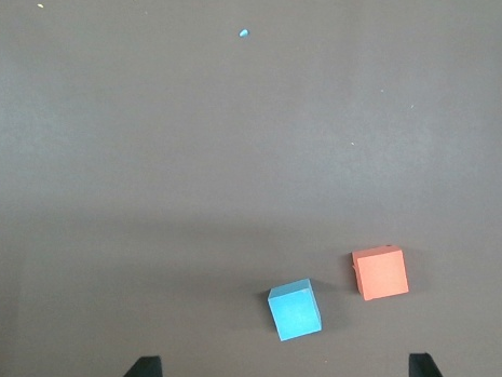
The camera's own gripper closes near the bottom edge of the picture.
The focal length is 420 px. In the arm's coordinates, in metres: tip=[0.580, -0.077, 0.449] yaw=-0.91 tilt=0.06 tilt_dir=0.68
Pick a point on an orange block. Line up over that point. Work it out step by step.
Orange block: at (380, 266)
Going straight down, the gripper lands at: (304, 232)
Gap right in the image ≈ 0.102 m
Gap up in the image ≈ -0.040 m
Image right, in the arm's axes = (cos(yaw), sin(yaw)) = (cos(-0.91), sin(-0.91)) = (0.614, -0.790)
Image up, in the arm's axes = (-sin(yaw), cos(yaw)) = (0.790, 0.614)
Move = gap right × image right + gap up × image up = 0.102 × (0.614, -0.790) + (-0.040) × (0.790, 0.614) = (0.031, -0.105) m
New position = tip + move = (0.580, -0.077) + (0.031, -0.105) = (0.611, -0.182) m
Length of the move = √(0.031² + (-0.105)²) = 0.109 m
Already lined up (within 0.02 m)? 0.109 ≥ 0.02, so no
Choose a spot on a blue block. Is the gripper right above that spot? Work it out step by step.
Blue block: at (294, 308)
Going straight down, the gripper lands at: (304, 232)
Gap right in the image ≈ -0.015 m
Gap up in the image ≈ -0.096 m
Image right, in the arm's axes = (cos(yaw), sin(yaw)) = (cos(-0.91), sin(-0.91)) = (0.614, -0.790)
Image up, in the arm's axes = (-sin(yaw), cos(yaw)) = (0.790, 0.614)
Move = gap right × image right + gap up × image up = -0.015 × (0.614, -0.790) + (-0.096) × (0.790, 0.614) = (-0.085, -0.047) m
New position = tip + move = (0.580, -0.077) + (-0.085, -0.047) = (0.495, -0.124) m
Length of the move = √((-0.085)² + (-0.047)²) = 0.097 m
Lined up (within 0.02 m)? 0.097 ≥ 0.02, so no
